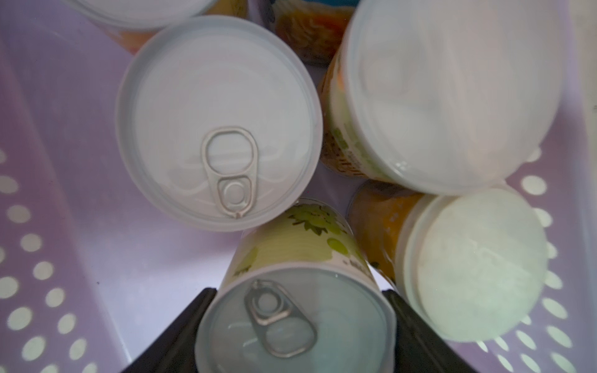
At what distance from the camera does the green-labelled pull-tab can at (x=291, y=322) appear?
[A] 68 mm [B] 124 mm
A
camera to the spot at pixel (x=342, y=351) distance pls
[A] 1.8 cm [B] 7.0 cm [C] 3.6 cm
B
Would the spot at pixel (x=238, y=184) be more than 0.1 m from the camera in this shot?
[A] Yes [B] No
B
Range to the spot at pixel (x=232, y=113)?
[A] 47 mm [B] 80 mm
B
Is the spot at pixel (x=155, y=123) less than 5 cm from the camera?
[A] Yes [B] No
B
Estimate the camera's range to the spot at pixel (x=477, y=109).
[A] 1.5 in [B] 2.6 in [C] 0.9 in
B
